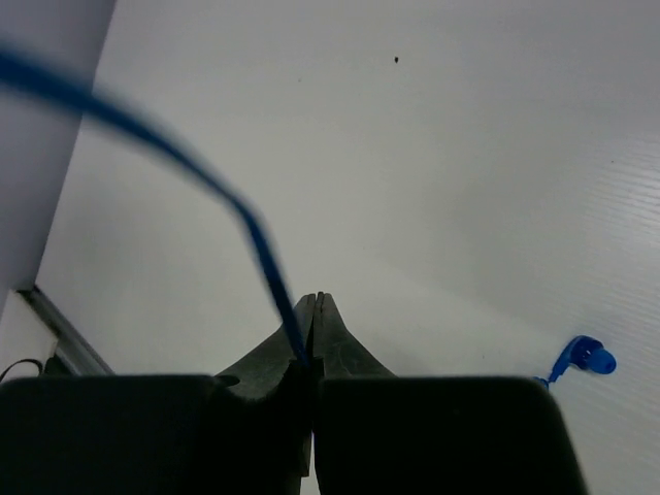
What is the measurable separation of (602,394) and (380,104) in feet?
0.72

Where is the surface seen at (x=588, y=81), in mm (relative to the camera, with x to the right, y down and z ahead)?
(138, -91, 217)

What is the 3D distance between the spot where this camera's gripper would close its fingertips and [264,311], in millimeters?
192

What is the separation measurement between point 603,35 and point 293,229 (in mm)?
229

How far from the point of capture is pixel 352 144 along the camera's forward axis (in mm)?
300

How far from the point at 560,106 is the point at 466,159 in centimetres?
5.6

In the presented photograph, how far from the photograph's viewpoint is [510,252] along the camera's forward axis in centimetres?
23.0

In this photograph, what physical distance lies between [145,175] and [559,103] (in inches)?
15.97

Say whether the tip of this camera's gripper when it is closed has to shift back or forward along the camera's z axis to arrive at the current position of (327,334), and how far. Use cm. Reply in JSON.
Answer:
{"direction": "back", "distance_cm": 4.7}

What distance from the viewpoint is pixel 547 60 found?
230mm

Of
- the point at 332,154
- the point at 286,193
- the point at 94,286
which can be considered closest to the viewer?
the point at 332,154

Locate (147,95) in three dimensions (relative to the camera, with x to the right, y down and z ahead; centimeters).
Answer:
(-21.3, -18.0, 46.9)

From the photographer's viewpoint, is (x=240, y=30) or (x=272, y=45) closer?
(x=272, y=45)

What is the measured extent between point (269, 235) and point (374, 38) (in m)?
0.17

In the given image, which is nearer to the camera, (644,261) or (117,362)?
(644,261)

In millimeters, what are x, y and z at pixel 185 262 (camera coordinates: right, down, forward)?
(-143, 12, 397)

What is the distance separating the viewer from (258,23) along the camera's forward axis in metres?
0.37

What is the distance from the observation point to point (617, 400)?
195mm

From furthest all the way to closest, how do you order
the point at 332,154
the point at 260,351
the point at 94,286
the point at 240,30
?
the point at 94,286, the point at 240,30, the point at 332,154, the point at 260,351

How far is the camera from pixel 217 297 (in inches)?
14.38

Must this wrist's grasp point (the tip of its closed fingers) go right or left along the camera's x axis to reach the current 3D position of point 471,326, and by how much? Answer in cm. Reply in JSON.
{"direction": "right", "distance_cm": 8.7}

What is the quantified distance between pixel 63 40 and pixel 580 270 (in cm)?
69.7

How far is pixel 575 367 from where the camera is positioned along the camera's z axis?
20.6cm

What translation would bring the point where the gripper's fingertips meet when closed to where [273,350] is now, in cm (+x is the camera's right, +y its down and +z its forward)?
(-0.8, 0.3, -5.6)

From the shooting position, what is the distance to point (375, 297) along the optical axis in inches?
10.86

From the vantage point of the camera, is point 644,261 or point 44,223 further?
point 44,223

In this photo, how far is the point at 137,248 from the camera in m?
0.45
